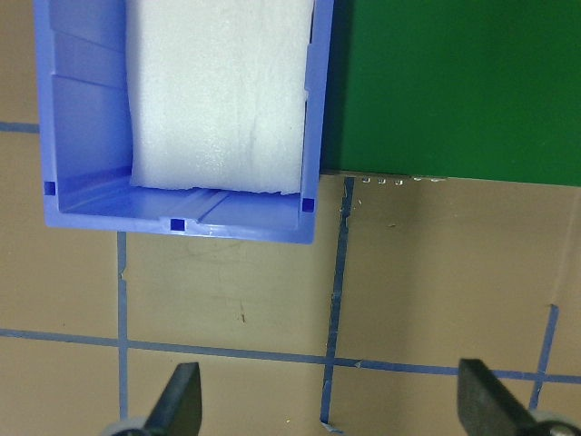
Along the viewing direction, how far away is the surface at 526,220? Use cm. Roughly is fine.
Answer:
about 44 centimeters
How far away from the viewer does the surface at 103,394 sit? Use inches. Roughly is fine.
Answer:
about 20 inches
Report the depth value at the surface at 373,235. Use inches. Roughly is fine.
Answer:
about 18 inches
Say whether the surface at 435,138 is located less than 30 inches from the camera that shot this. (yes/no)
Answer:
yes
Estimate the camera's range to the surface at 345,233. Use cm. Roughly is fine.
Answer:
about 45 centimeters
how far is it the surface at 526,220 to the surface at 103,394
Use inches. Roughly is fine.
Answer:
about 20 inches
